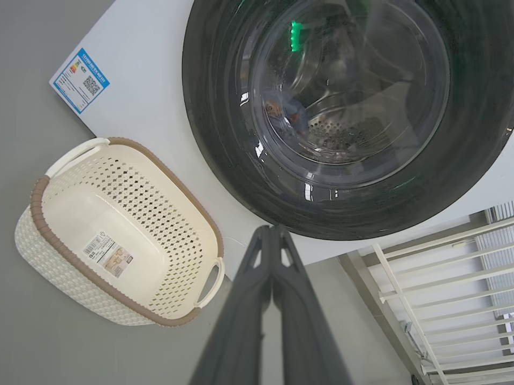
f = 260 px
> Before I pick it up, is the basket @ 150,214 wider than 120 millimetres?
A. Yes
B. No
A
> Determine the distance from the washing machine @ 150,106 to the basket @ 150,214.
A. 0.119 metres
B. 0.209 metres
B
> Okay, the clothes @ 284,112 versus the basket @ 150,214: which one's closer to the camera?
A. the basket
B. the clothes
B
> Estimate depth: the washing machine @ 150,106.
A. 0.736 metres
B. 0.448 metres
B
